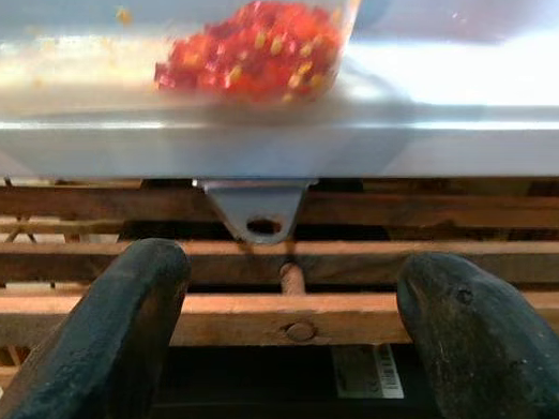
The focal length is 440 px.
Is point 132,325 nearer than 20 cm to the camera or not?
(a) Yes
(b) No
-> (a)
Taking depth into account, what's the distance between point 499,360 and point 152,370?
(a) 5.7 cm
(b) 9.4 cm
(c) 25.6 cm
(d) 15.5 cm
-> (a)
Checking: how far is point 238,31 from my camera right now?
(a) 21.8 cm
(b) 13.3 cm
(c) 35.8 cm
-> (b)
